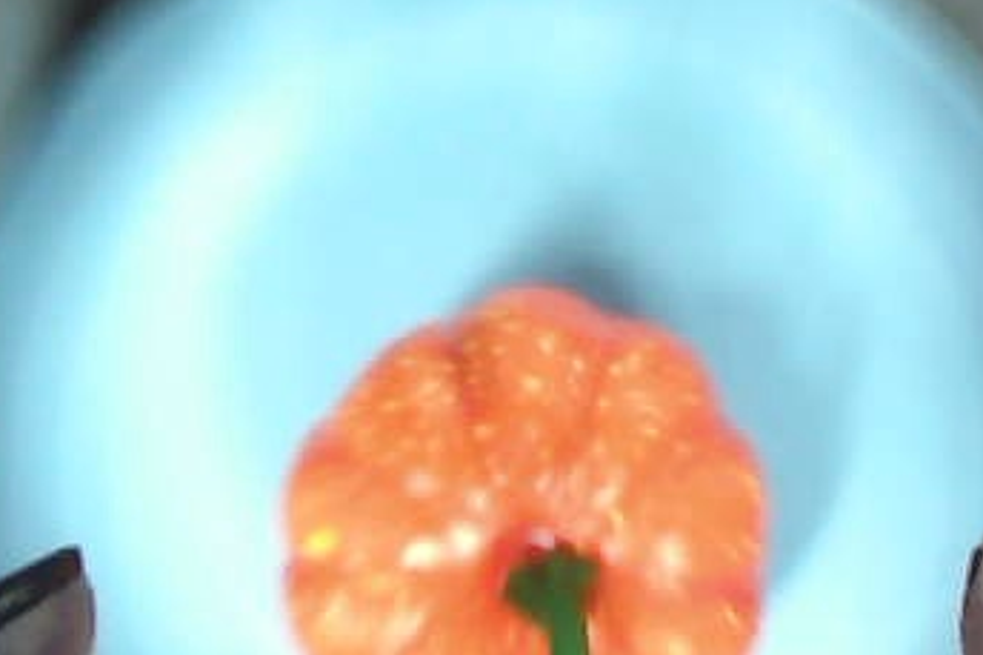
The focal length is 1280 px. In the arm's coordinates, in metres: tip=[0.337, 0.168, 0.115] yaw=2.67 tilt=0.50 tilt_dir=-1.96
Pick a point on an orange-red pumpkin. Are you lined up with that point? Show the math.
Orange-red pumpkin: pixel (530, 542)
Going straight down, the gripper lands at: (541, 561)
Error right in the image ≈ -0.002 m
Error up in the image ≈ 0.002 m
Image right, in the arm's axes = (cos(yaw), sin(yaw)) = (cos(2.67), sin(2.67)) = (-0.891, 0.454)
Image up, in the arm's axes = (-sin(yaw), cos(yaw)) = (-0.454, -0.891)
Move = error right × image right + error up × image up = -0.002 × (-0.891, 0.454) + 0.002 × (-0.454, -0.891) = (0.001, -0.003) m
Target = tip + move = (0.337, 0.168) + (0.001, -0.003) = (0.338, 0.165) m
Distance to move = √(0.001² + (-0.003)²) = 0.003 m
Lined up (within 0.02 m)? 0.003 < 0.02, so yes
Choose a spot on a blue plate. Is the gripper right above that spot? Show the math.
Blue plate: pixel (455, 112)
Going straight down, the gripper lands at: (541, 561)
Error right in the image ≈ -0.018 m
Error up in the image ≈ 0.079 m
Image right, in the arm's axes = (cos(yaw), sin(yaw)) = (cos(2.67), sin(2.67)) = (-0.891, 0.454)
Image up, in the arm's axes = (-sin(yaw), cos(yaw)) = (-0.454, -0.891)
Move = error right × image right + error up × image up = -0.018 × (-0.891, 0.454) + 0.079 × (-0.454, -0.891) = (-0.020, -0.079) m
Target = tip + move = (0.337, 0.168) + (-0.020, -0.079) = (0.317, 0.089) m
Distance to move = √((-0.020)² + (-0.079)²) = 0.081 m
Lined up (within 0.02 m)? 0.081 ≥ 0.02, so no
